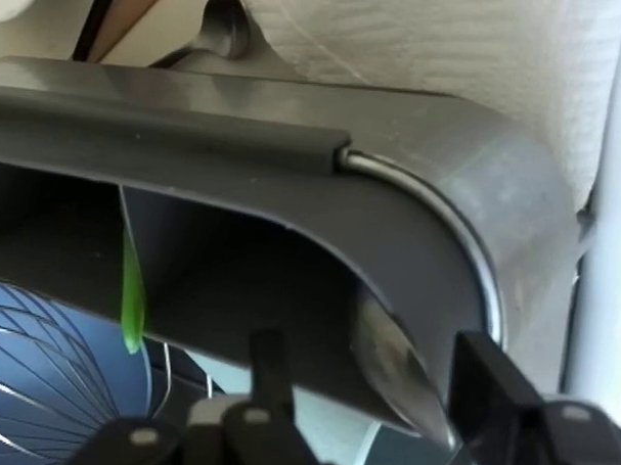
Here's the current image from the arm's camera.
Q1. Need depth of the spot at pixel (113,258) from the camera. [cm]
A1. 26.7

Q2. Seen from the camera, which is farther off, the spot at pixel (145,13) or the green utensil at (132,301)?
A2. spot at pixel (145,13)

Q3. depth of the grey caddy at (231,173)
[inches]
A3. 8.2

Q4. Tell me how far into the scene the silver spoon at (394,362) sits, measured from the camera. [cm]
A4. 18.7

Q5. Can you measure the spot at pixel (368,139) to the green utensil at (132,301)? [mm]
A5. 83

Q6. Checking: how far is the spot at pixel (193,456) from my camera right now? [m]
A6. 0.119

